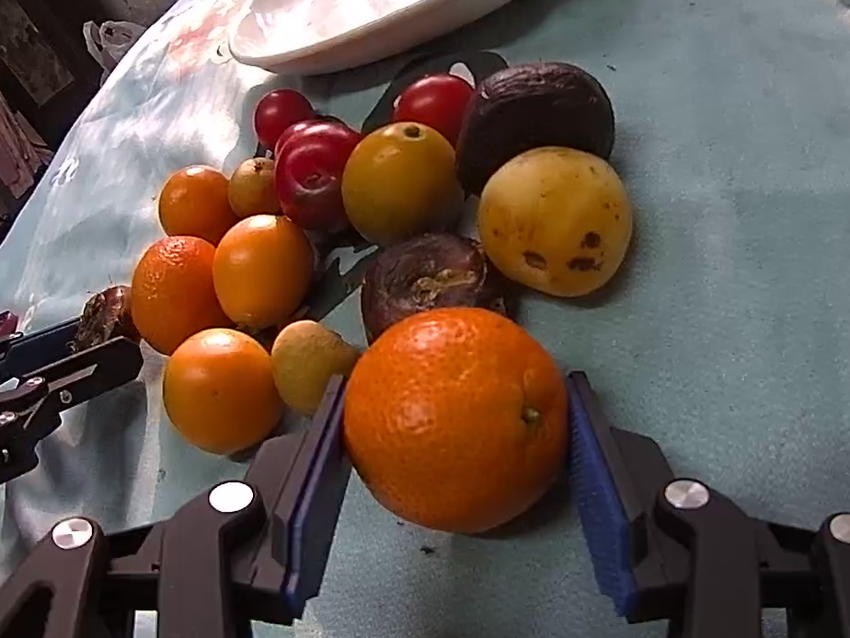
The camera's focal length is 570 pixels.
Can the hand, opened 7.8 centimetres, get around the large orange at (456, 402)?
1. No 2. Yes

2. Yes

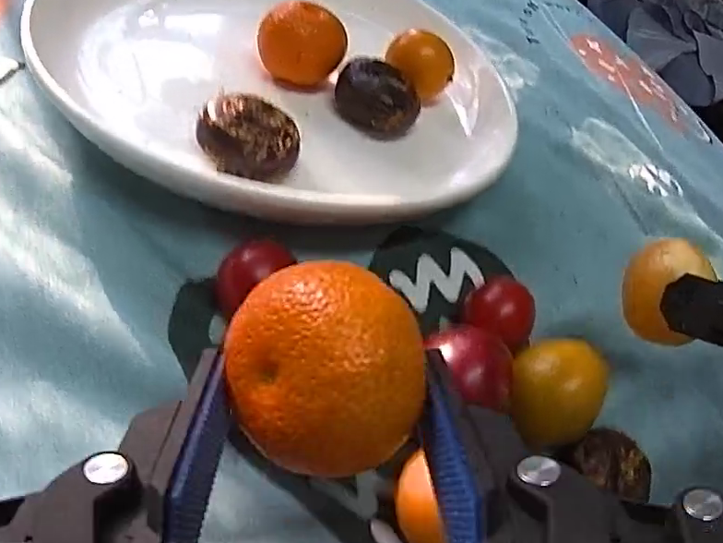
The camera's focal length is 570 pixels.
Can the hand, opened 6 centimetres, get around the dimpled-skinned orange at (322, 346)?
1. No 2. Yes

2. Yes

